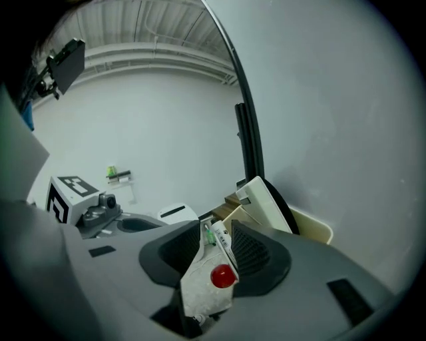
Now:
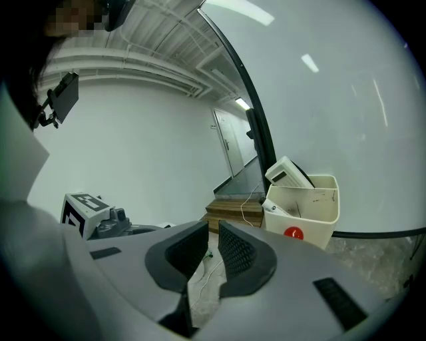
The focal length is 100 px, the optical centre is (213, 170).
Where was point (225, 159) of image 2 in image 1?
hidden
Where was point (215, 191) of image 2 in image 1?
[238, 183]
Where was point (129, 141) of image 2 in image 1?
[160, 126]
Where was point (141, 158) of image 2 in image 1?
[170, 142]
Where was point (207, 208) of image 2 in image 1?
[226, 199]
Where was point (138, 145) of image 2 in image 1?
[168, 130]
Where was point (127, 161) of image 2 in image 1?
[157, 144]
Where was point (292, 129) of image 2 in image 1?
[287, 134]
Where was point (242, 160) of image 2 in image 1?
hidden
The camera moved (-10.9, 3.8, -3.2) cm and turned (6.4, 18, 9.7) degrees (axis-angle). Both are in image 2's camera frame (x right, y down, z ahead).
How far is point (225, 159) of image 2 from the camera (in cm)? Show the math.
In image 1: hidden, so can't triangulate
Depth ≈ 262.5 cm
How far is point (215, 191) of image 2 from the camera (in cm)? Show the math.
In image 1: (238, 183)
Lens distortion: small
Without the rotation = (238, 183) rotated by (-6.4, -18, -9.7) degrees = (209, 192)
Disparity in x = 209 - 215 = -6 px, too small to triangulate
Depth ≈ 209.2 cm
